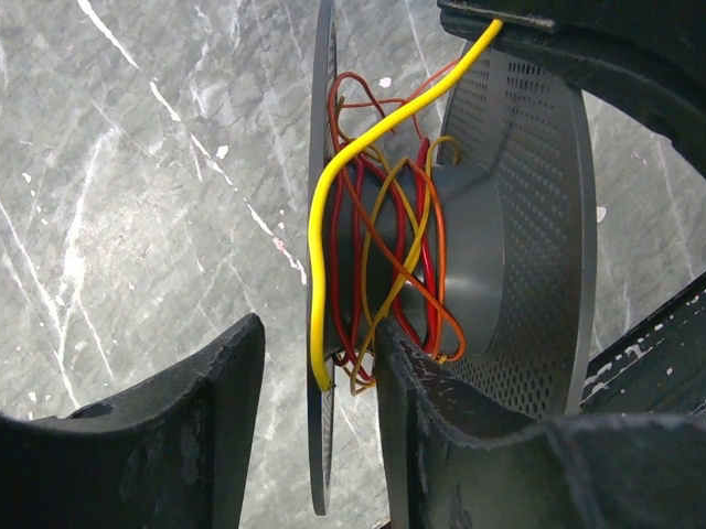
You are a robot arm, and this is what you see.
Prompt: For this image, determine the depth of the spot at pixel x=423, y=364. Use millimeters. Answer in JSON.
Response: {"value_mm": 102}

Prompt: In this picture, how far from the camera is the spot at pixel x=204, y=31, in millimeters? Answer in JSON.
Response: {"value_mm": 299}

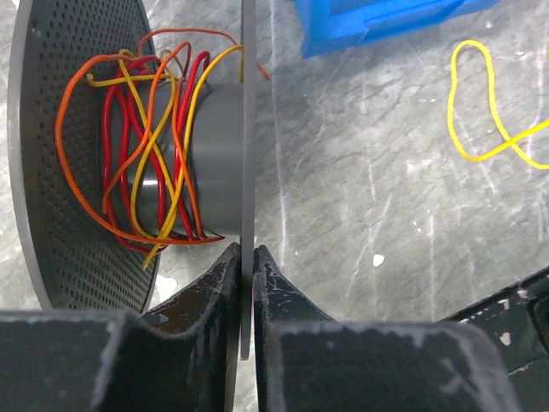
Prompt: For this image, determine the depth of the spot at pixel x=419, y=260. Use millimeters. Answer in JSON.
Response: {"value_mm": 317}

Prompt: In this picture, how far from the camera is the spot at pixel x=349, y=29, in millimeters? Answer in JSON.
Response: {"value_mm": 247}

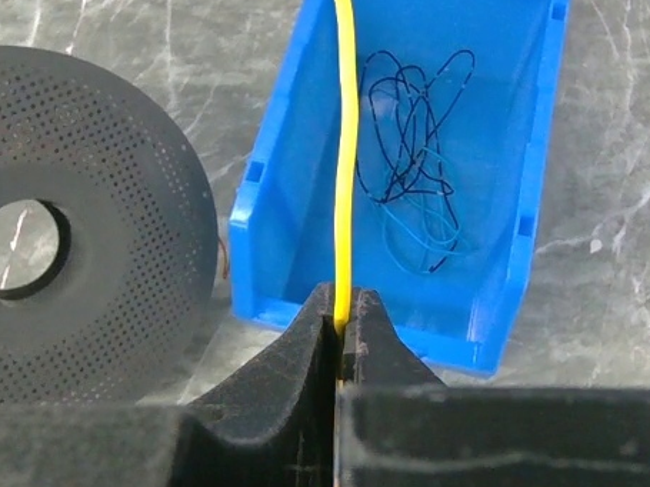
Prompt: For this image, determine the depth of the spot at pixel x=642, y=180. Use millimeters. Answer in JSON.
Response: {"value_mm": 423}

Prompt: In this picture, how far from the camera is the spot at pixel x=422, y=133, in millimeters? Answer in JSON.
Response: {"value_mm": 443}

